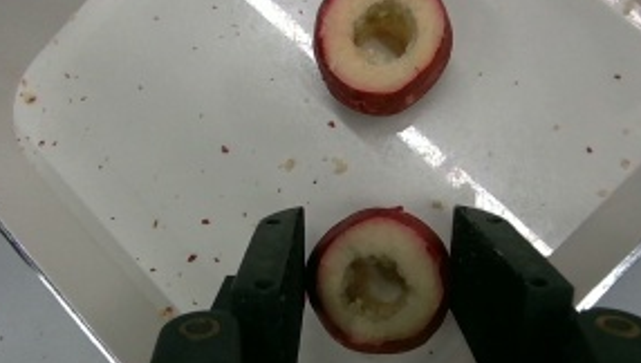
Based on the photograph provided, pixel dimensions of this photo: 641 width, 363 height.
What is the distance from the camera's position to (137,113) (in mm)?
131

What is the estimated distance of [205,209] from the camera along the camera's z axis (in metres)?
0.124

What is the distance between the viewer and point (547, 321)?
63mm

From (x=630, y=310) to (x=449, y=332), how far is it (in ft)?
0.136

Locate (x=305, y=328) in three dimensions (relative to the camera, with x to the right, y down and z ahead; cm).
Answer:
(-0.3, 3.6, 11.6)

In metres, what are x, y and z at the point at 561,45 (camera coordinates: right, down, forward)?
(0.057, -0.032, 0.114)

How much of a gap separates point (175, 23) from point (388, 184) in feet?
0.233

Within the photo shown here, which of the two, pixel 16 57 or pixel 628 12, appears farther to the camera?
pixel 16 57

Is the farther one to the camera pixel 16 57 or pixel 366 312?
pixel 16 57

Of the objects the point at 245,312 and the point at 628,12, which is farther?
the point at 628,12

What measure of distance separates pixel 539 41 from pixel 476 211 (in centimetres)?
5.3

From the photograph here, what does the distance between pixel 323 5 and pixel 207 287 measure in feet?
0.236

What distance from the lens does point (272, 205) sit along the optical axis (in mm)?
121

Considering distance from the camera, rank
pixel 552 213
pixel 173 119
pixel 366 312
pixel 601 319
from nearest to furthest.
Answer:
1. pixel 601 319
2. pixel 366 312
3. pixel 552 213
4. pixel 173 119

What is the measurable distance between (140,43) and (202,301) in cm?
7.1

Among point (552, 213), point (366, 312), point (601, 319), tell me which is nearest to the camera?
point (601, 319)

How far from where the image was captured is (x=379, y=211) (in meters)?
0.086

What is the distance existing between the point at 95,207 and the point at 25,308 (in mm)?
35

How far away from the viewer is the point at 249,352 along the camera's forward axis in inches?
2.63

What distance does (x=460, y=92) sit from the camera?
11.6cm

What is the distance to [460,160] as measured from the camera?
11.4 cm

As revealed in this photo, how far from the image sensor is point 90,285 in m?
0.118

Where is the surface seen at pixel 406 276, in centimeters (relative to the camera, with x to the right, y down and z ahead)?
(1.5, 1.6, 8.2)
